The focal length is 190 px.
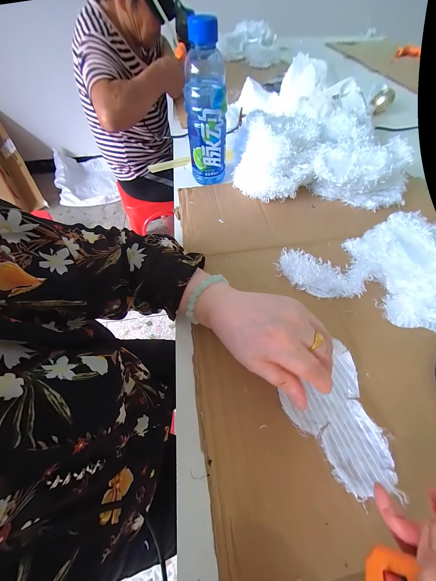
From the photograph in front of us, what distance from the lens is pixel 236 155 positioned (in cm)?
43.8

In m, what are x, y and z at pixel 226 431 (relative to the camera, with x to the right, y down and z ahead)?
(0.009, 0.150, 0.204)

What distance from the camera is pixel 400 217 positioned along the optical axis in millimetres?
283

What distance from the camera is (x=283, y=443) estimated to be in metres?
0.196

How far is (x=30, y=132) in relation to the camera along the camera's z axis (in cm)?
169.1

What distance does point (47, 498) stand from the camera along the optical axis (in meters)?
0.146

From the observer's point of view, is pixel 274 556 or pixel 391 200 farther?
pixel 391 200

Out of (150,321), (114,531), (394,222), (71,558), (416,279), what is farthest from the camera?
(150,321)

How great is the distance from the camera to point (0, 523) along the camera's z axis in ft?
0.397

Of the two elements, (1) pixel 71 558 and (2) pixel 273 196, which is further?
(2) pixel 273 196

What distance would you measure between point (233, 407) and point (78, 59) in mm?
979

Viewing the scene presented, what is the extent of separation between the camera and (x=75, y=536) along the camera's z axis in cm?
15.6

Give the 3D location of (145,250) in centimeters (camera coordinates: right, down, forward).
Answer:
(-9.4, -5.2, 25.0)

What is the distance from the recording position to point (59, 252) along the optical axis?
177 mm

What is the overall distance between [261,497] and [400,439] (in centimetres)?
15.4

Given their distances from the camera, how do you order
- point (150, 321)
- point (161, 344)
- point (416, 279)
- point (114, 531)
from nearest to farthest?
point (114, 531)
point (416, 279)
point (161, 344)
point (150, 321)

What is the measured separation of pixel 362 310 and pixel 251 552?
0.920ft

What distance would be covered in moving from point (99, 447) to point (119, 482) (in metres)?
0.065

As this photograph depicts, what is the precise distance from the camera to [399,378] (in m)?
0.233

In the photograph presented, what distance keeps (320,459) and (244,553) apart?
10.1 cm

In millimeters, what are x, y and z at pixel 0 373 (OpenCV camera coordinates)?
(-159, 60, 140)

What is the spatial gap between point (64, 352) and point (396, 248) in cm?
41.1
